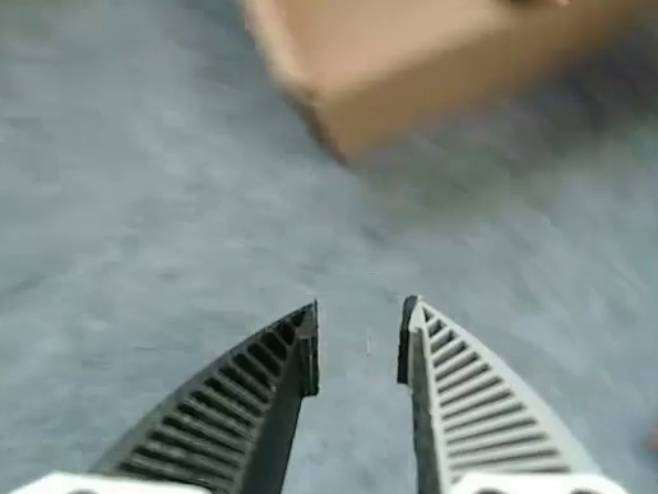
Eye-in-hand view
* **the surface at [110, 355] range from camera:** 24 cm
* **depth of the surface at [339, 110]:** 19 cm
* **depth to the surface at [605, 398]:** 19 cm
